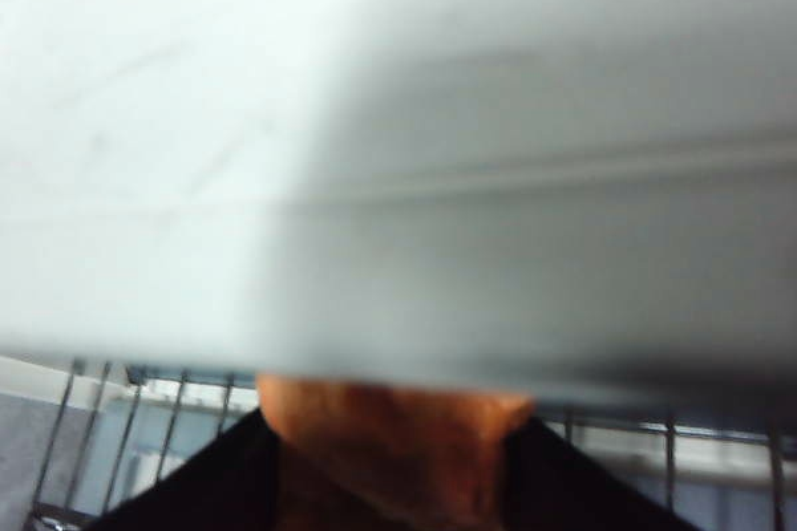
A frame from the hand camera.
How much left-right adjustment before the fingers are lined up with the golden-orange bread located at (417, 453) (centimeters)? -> right 0.4
